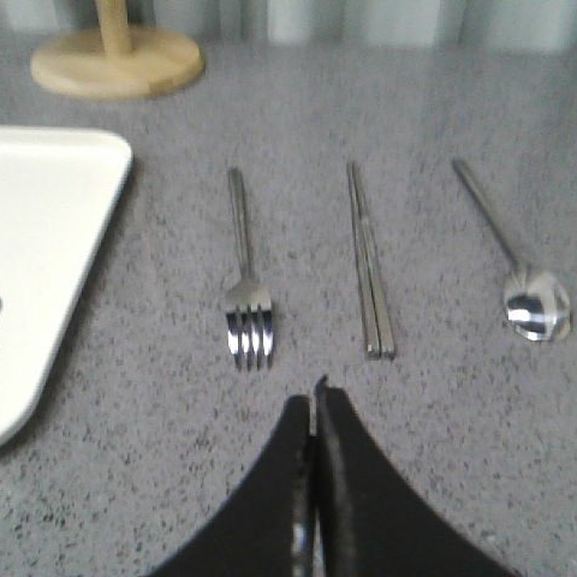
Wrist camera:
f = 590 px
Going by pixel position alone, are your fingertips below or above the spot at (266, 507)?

above

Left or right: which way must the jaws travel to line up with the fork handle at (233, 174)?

left

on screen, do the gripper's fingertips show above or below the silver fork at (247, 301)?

below

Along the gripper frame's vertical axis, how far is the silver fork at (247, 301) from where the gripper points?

51mm down

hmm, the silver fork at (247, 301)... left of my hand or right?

left

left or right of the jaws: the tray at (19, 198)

left

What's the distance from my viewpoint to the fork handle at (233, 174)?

around 408mm

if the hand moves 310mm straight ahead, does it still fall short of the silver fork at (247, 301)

no

